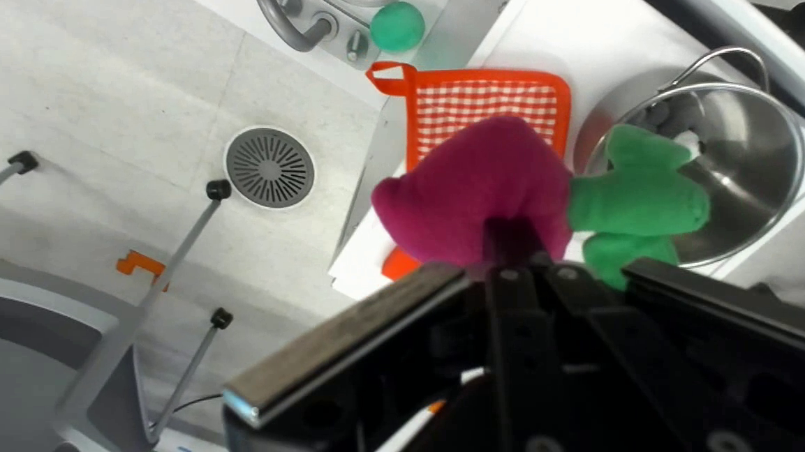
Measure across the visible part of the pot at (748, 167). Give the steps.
Real span: about 12.8 cm
Edges: (643, 74), (746, 246)
Span in the image = sqrt((746 - 643)^2 + (246 - 74)^2) = 200 px
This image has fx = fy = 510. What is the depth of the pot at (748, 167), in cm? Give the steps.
Distance from the camera = focal length * real span / span in the image = 510 * 12.8 / 200 = 32.6 cm
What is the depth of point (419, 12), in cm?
65.4
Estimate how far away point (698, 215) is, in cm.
16.5
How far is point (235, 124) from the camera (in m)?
1.318
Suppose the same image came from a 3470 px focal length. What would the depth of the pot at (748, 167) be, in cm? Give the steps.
Distance from the camera = focal length * real span / span in the image = 3470 * 12.8 / 200 = 222.1 cm
